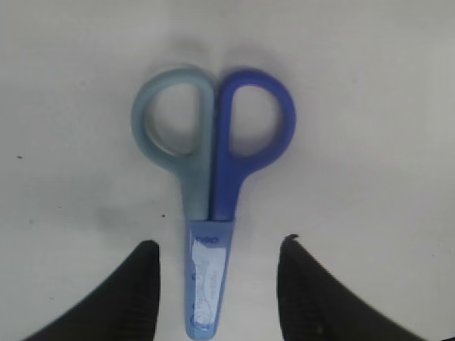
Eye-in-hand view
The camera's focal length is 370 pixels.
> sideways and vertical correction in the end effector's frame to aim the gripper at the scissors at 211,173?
3 millimeters to the left and 25 millimeters up
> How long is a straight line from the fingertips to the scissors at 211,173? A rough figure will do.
32 millimeters
